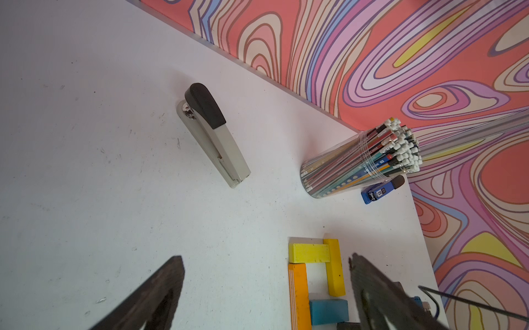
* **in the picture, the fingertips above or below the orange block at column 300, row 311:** above
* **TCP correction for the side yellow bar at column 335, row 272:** right by 5.0 in / down by 9.2 in
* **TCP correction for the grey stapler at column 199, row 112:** left by 3.6 in / up by 1.2 in
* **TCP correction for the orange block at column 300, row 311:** right by 2.1 in / down by 8.9 in
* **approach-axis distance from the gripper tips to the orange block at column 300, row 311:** 3.6 in
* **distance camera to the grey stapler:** 10.0 in
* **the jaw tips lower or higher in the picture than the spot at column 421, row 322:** higher
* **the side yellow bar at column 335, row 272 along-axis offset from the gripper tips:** 6.1 in
